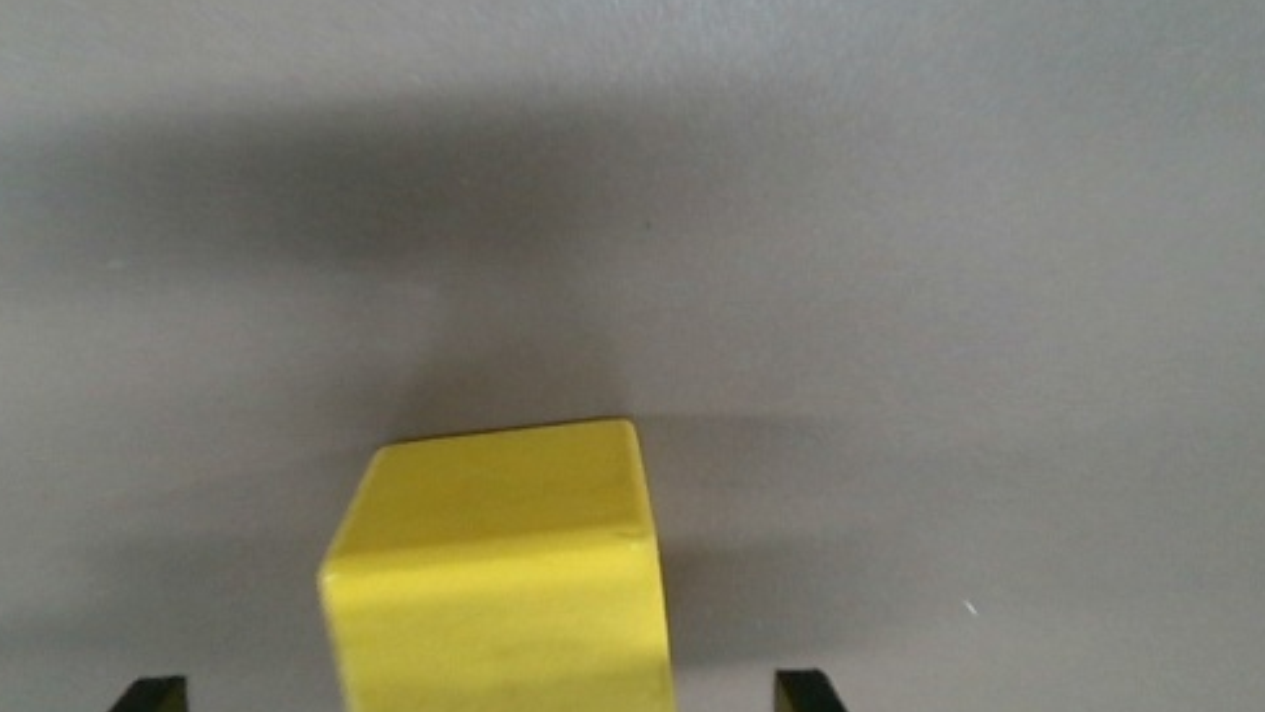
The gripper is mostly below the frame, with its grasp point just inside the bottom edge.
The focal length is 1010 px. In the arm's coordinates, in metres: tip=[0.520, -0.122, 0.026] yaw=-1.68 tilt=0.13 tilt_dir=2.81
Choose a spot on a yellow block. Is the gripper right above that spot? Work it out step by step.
Yellow block: pixel (507, 624)
Spot straight below the gripper: (483, 692)
Offset right in the image ≈ 0.005 m
Offset up in the image ≈ 0.019 m
Image right, in the arm's axes = (cos(yaw), sin(yaw)) = (cos(-1.68), sin(-1.68)) = (-0.109, -0.994)
Image up, in the arm's axes = (-sin(yaw), cos(yaw)) = (0.994, -0.109)
Move = offset right × image right + offset up × image up = 0.005 × (-0.109, -0.994) + 0.019 × (0.994, -0.109) = (0.018, -0.007) m
Target = tip + move = (0.520, -0.122) + (0.018, -0.007) = (0.538, -0.129) m
Distance to move = √(0.018² + (-0.007)²) = 0.019 m
Lined up (within 0.02 m)? 0.019 < 0.02, so yes
